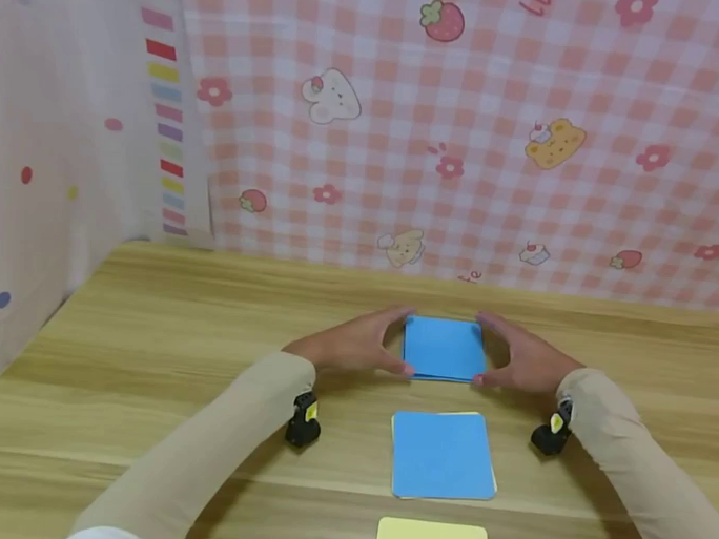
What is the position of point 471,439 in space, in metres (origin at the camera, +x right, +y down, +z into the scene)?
(0.118, 0.201, 0.547)

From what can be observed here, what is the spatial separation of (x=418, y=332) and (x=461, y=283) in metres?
0.129

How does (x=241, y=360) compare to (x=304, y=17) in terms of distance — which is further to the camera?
(x=241, y=360)

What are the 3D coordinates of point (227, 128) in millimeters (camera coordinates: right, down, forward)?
(-152, -184, 639)

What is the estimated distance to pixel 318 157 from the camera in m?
0.646

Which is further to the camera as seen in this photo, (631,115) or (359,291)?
(359,291)

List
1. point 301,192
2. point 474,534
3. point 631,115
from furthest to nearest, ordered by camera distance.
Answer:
point 301,192, point 631,115, point 474,534

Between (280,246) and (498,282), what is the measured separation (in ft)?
1.041

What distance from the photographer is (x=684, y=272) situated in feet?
2.205

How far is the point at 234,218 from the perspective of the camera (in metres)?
0.745

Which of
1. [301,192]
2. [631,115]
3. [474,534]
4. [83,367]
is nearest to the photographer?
[474,534]

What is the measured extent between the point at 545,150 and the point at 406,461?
406mm

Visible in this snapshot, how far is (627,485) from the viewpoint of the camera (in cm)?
43.4

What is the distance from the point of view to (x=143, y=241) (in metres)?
0.804

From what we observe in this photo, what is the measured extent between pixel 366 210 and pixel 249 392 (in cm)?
31.6

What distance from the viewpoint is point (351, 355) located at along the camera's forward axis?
0.550 metres

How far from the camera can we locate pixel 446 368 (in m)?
0.642

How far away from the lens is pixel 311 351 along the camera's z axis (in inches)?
21.41

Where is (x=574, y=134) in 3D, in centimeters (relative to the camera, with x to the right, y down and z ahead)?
(24.2, -16.9, 56.4)

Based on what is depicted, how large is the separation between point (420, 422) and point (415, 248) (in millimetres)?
276

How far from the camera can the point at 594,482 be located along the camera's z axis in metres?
0.510

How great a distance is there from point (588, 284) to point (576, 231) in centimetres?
10.8

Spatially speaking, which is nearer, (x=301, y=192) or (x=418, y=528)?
(x=418, y=528)
